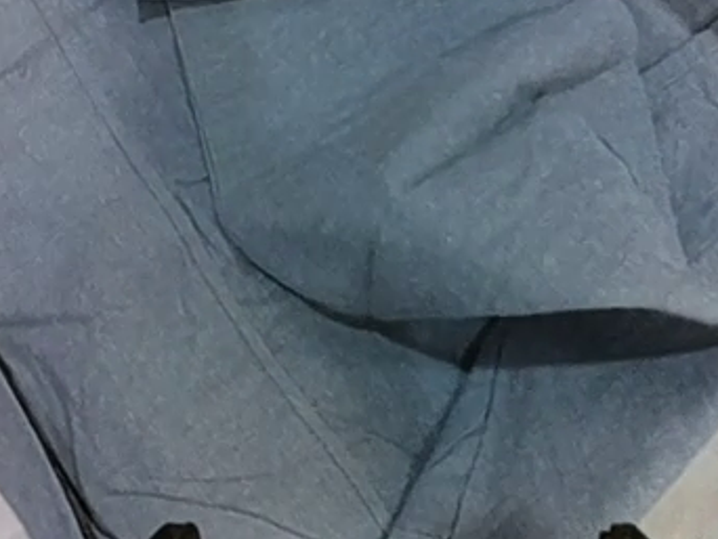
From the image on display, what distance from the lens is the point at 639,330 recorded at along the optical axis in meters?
0.186

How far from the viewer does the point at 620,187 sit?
0.180m

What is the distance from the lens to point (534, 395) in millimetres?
207

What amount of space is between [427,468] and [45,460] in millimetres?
128

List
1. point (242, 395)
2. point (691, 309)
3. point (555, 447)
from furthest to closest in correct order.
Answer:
1. point (242, 395)
2. point (555, 447)
3. point (691, 309)

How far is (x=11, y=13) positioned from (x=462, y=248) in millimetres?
240

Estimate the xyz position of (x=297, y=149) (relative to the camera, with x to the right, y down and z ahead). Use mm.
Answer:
(-22, -42, 251)

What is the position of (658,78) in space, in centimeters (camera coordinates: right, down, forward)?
(11.3, -7.1, 24.6)

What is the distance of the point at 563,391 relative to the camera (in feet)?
0.656

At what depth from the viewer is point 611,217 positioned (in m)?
0.170

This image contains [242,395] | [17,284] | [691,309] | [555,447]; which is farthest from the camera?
[17,284]

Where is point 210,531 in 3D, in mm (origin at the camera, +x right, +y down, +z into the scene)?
(-45, 80, 204)

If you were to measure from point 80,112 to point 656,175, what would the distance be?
21.5cm

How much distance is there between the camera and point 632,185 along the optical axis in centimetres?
18.3

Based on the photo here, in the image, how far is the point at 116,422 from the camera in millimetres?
213

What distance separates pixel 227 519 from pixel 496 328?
0.342 feet

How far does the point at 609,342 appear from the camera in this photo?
0.639ft

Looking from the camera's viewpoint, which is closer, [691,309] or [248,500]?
[691,309]

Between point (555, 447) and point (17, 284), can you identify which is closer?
point (555, 447)

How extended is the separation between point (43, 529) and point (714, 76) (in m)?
0.300

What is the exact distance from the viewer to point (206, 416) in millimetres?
213

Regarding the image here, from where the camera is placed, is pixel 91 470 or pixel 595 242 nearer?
pixel 595 242
